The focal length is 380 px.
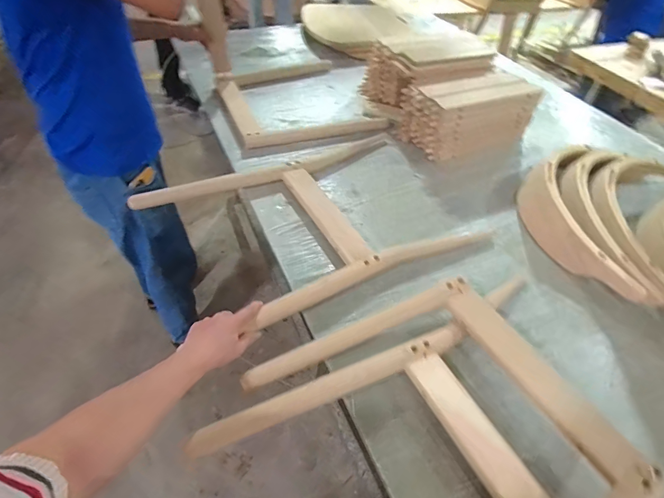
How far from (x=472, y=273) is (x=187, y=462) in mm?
1022

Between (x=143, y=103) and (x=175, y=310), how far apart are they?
69.5 cm

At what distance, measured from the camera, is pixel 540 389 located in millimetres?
607

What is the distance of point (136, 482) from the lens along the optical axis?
1112 mm

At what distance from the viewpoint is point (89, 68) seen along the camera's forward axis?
2.622 ft

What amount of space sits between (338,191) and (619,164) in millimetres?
679

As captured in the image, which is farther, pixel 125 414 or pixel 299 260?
pixel 299 260

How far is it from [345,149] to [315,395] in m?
0.714

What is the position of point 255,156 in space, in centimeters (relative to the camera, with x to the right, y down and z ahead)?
(-20.5, -24.9, 102.5)

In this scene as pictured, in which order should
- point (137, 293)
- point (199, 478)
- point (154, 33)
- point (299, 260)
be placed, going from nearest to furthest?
1. point (299, 260)
2. point (154, 33)
3. point (199, 478)
4. point (137, 293)

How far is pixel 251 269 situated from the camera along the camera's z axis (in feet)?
6.222

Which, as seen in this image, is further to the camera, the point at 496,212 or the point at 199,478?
the point at 199,478

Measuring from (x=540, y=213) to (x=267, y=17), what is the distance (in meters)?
1.820

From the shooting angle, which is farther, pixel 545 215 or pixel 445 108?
pixel 445 108

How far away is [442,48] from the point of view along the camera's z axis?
1.144 metres

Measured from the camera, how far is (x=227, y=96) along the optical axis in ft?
3.855

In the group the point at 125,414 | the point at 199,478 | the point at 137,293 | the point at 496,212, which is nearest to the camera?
the point at 125,414

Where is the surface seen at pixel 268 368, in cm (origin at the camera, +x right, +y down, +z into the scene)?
(-10.2, 19.1, 61.1)

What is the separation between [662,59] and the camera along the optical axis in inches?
60.69

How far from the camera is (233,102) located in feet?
3.792

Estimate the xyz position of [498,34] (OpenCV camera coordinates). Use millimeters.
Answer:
(990, -1280, 2279)

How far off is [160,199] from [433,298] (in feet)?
2.033

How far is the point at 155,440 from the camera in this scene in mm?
1167
